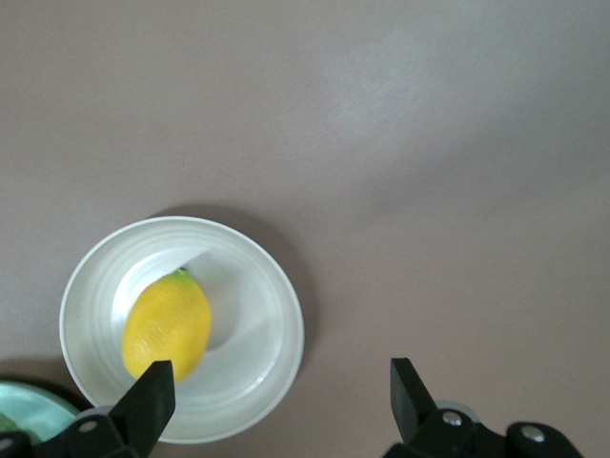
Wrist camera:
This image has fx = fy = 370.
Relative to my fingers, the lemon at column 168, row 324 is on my left.
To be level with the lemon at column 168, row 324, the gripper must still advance 11.7 cm.
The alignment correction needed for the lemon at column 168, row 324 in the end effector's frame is 9.5 cm left and 2.6 cm down.
